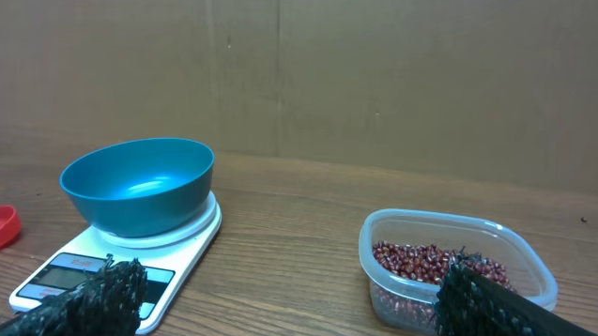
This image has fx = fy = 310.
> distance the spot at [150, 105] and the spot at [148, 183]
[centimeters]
30.8
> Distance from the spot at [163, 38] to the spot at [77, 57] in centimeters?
22.7
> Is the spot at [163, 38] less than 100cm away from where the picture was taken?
yes
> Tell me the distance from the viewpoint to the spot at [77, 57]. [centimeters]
65.9
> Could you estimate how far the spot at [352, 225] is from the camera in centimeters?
43.5
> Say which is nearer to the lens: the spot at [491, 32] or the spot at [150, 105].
spot at [491, 32]
